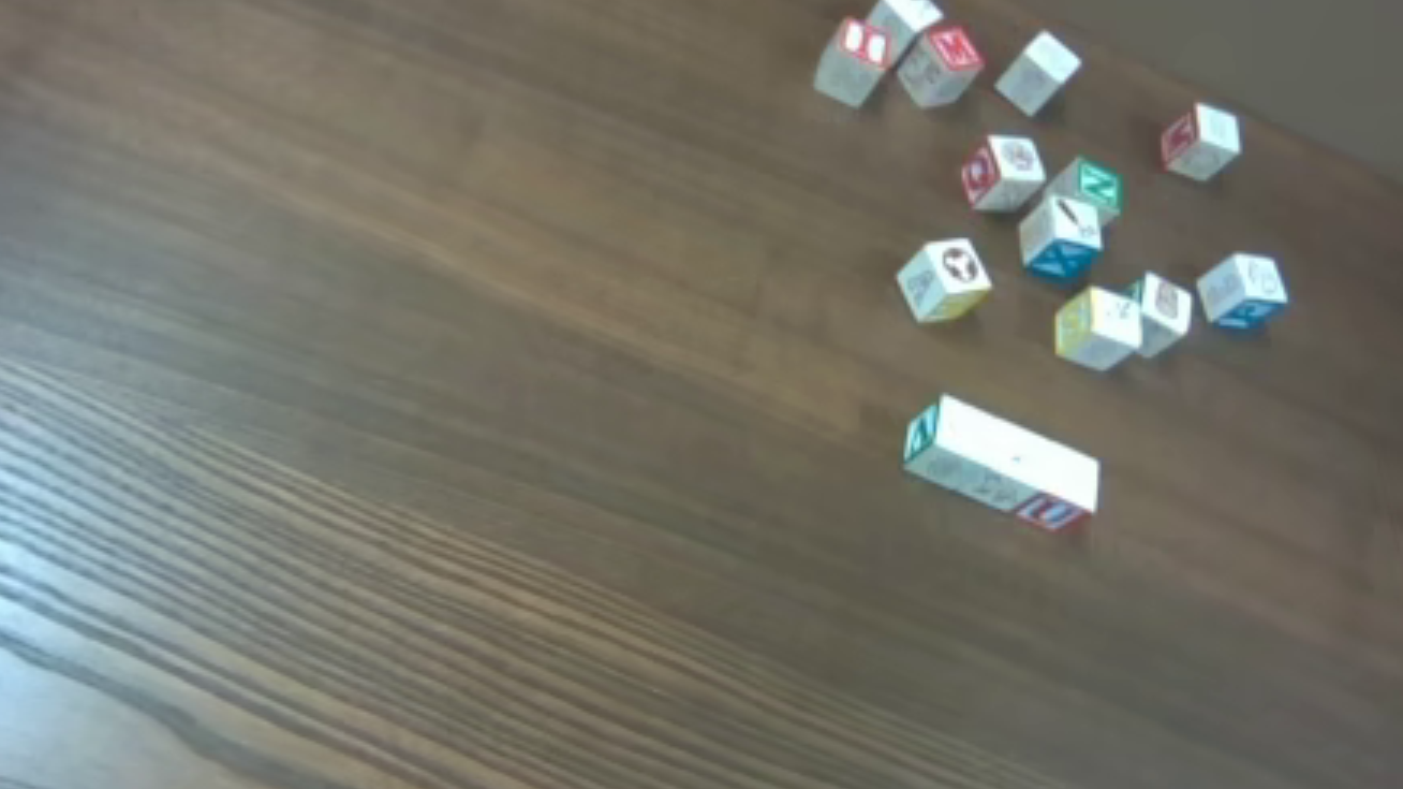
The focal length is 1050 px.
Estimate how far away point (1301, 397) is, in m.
0.61
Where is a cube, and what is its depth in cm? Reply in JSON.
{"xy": [970, 452], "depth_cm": 49.4}
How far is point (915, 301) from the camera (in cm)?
55.2
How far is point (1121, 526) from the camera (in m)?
0.54
